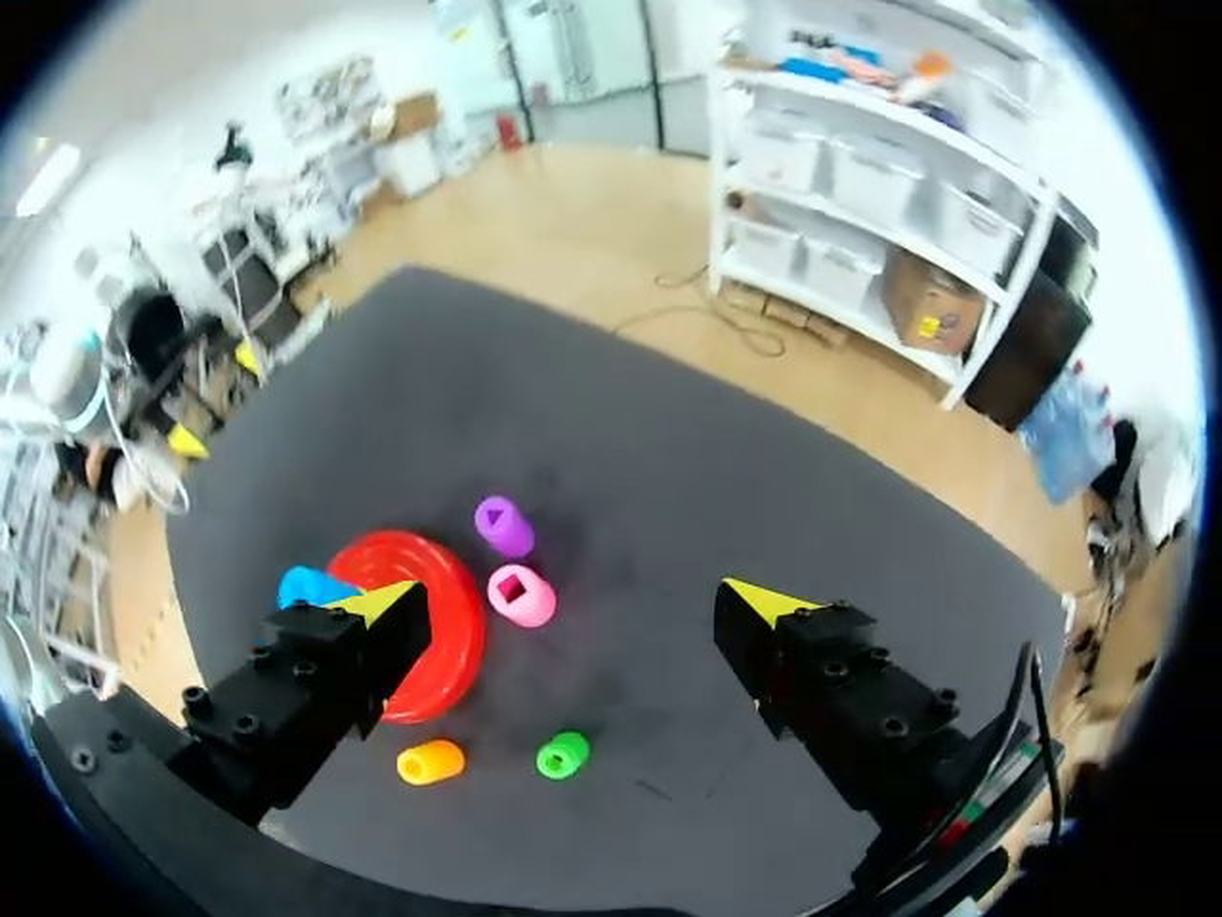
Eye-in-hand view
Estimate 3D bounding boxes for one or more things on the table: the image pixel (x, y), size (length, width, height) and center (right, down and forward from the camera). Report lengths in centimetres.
- green cylinder: [564, 755]; [3.0, 2.7, 5.5]; [-2.6, 19.9, 21.9] cm
- pink cylinder: [518, 595]; [3.9, 3.7, 5.4]; [-6.1, 10.4, 27.9] cm

